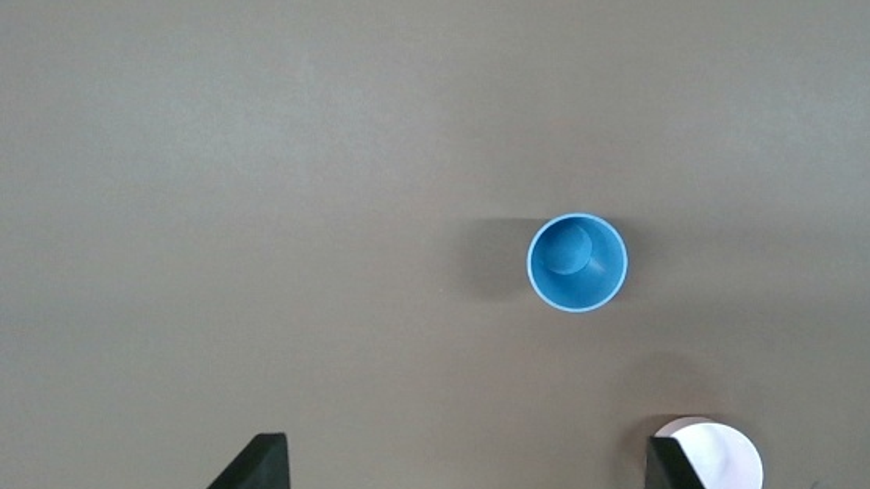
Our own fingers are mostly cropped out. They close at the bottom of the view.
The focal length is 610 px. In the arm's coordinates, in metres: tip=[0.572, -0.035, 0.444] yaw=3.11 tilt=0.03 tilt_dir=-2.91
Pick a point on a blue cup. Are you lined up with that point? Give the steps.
Blue cup: pixel (578, 256)
Spot straight below the gripper: (481, 271)
Offset right in the image: about 0.096 m
Offset up in the image: about 0.013 m
Image right, in the arm's axes = (cos(yaw), sin(yaw)) = (cos(3.11), sin(3.11)) = (-1.000, 0.032)
Image up, in the arm's axes = (-sin(yaw), cos(yaw)) = (-0.032, -1.000)
Move = offset right * image right + offset up * image up = 0.096 * (-1.000, 0.032) + 0.013 * (-0.032, -1.000) = (-0.096, -0.010) m
Target = tip + move = (0.572, -0.035) + (-0.096, -0.010) = (0.476, -0.045) m
Distance to move = sqrt((-0.096)^2 + (-0.010)^2) = 0.097 m
Lined up (within 0.02 m)? 0.097 >= 0.02, so no
